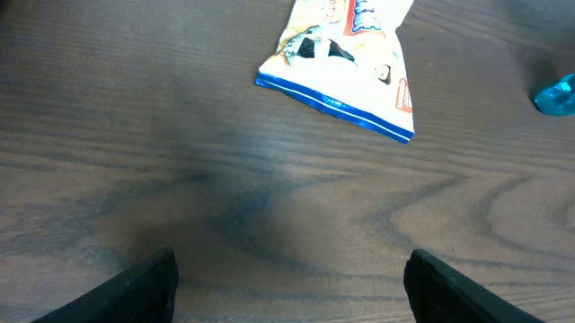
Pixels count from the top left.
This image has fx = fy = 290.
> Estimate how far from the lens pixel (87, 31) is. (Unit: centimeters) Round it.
21 centimeters
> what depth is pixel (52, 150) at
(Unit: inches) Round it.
7 inches
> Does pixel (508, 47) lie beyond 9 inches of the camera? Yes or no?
yes
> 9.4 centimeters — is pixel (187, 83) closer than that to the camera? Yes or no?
no
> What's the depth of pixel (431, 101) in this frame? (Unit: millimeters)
285 millimeters
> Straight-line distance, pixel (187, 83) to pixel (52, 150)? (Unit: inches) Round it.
4 inches
